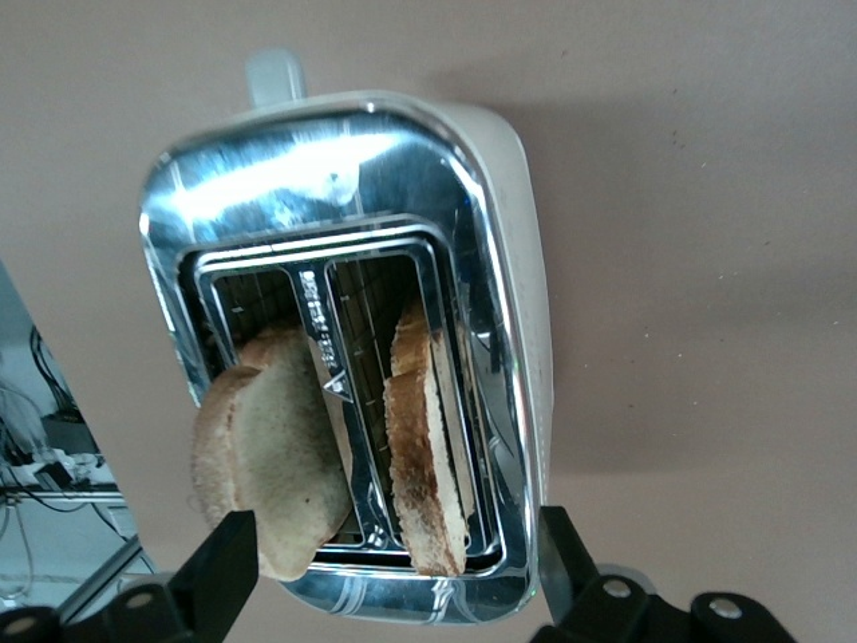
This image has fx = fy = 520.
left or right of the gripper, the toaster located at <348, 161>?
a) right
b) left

b

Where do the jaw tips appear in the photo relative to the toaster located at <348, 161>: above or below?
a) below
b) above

a

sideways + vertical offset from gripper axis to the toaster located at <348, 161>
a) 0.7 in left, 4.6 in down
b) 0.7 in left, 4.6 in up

b

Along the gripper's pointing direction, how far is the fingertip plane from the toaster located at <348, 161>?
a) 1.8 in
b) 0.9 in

b

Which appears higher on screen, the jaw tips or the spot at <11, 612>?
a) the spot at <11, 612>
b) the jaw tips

b

